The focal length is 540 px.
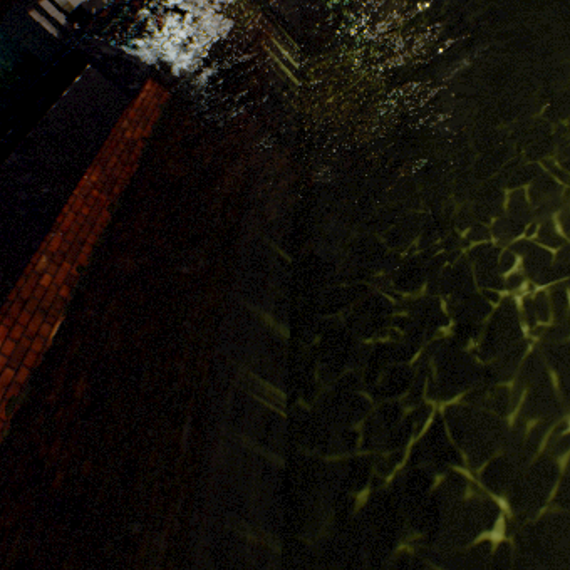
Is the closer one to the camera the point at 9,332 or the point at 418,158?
the point at 9,332

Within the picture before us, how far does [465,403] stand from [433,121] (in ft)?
21.1

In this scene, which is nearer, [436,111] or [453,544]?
[453,544]

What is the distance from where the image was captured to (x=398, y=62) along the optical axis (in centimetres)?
1295

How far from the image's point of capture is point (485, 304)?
7.06 m

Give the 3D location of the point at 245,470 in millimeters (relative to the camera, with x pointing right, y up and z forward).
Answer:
(-345, -1912, 6318)

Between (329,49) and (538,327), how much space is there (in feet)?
42.3

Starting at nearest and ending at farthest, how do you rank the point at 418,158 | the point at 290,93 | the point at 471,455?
1. the point at 471,455
2. the point at 418,158
3. the point at 290,93

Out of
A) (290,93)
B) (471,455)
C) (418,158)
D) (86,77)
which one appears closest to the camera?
(471,455)

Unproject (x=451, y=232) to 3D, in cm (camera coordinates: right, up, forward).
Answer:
(270, 85, 828)

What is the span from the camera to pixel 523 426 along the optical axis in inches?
230

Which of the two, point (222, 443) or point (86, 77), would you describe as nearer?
point (222, 443)

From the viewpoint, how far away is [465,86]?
420 inches

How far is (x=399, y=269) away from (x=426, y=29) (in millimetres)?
7644

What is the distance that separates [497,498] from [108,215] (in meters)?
5.18

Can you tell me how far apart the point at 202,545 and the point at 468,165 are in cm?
687

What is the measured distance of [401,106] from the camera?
38.6ft

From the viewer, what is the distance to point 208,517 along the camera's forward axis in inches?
224

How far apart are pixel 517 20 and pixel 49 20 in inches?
393

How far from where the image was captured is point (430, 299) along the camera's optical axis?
7.67 metres

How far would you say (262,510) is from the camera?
624 centimetres

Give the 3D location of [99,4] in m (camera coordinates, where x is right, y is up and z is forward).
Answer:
(-4.40, 6.80, 12.81)

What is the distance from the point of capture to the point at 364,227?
9.43 metres
